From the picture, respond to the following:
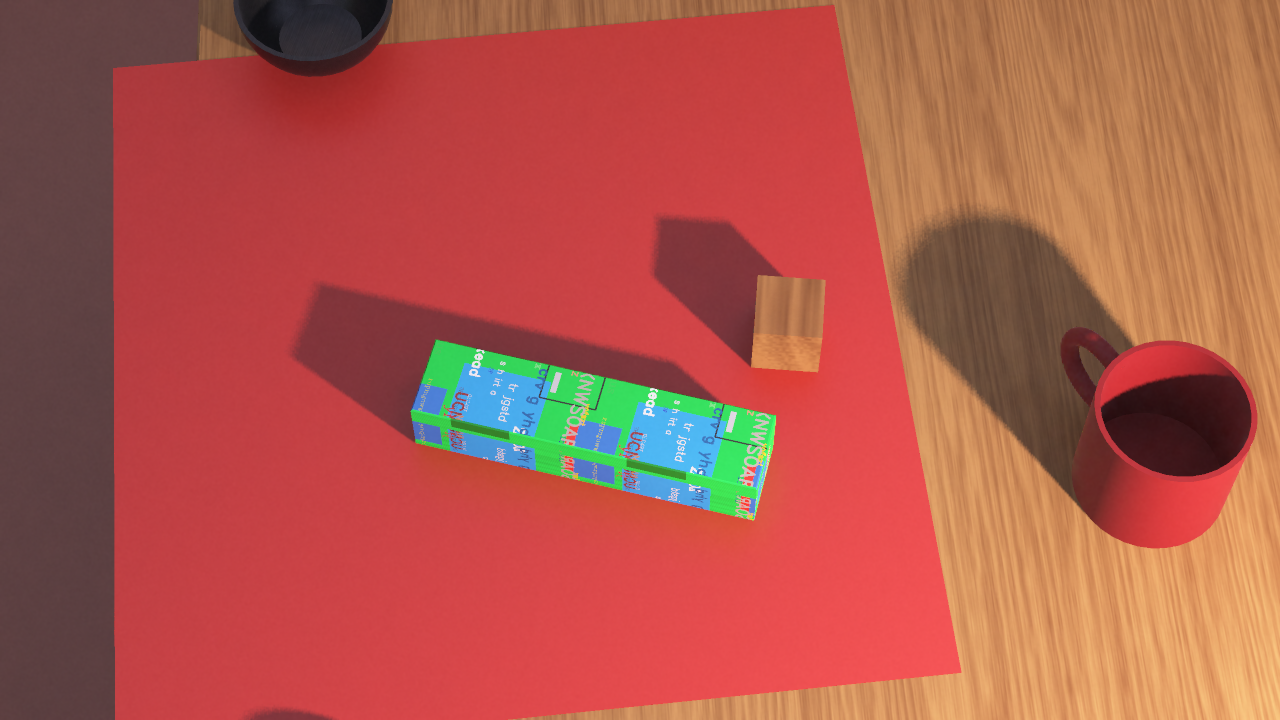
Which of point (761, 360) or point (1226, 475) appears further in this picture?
point (761, 360)

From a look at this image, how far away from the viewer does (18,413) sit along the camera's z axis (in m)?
2.191

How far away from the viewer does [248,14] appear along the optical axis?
141.5cm

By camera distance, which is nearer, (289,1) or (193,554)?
(193,554)

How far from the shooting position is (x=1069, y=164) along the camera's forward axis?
4.568ft

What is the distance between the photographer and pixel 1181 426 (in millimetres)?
1302

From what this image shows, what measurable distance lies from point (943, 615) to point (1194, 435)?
17.3 cm

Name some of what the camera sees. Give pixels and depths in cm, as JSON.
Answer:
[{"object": "cube", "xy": [788, 323], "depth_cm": 129.6}, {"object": "bowl", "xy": [313, 32], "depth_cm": 143.4}]

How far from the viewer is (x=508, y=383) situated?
1277 millimetres

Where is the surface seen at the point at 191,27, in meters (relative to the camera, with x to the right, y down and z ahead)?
(-0.443, -0.328, 2.410)

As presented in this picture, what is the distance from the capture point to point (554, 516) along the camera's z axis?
4.196 ft

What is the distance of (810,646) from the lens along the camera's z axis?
4.075 ft

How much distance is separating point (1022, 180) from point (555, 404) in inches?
12.28

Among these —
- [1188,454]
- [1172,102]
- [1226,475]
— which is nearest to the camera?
[1226,475]

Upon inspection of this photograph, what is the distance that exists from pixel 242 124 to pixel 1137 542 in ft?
1.824

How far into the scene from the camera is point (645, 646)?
4.075 feet

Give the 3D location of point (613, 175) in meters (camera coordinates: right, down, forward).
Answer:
(-0.015, -0.105, 1.388)

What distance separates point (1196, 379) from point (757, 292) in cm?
23.4
